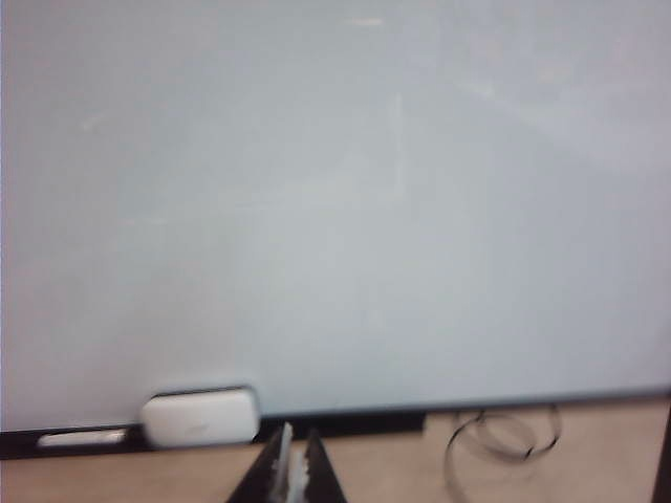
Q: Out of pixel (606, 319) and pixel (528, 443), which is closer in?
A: pixel (606, 319)
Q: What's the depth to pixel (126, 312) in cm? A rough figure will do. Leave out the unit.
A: 52
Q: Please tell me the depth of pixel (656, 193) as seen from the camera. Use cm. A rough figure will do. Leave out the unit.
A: 44
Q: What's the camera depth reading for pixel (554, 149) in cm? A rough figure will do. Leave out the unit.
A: 43
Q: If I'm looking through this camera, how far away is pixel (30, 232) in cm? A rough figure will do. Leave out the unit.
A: 49
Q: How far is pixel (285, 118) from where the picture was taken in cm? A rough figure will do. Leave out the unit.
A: 43
